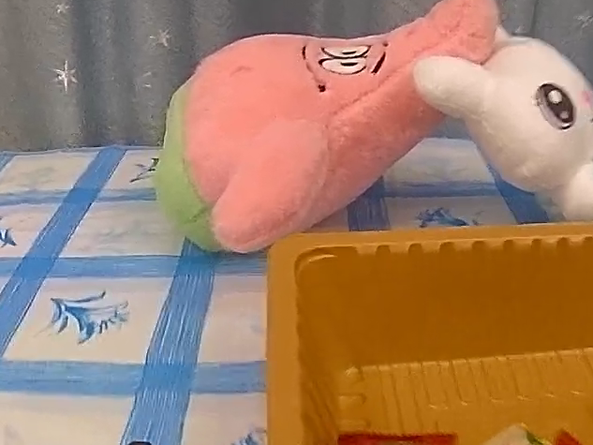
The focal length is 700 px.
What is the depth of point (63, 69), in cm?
58.6
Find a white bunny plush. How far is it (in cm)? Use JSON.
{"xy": [529, 111], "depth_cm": 38.1}
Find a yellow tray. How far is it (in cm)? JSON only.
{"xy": [466, 331], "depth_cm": 34.8}
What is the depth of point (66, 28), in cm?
56.5
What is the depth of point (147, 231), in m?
0.469
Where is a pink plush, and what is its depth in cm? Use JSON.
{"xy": [289, 127], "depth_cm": 38.7}
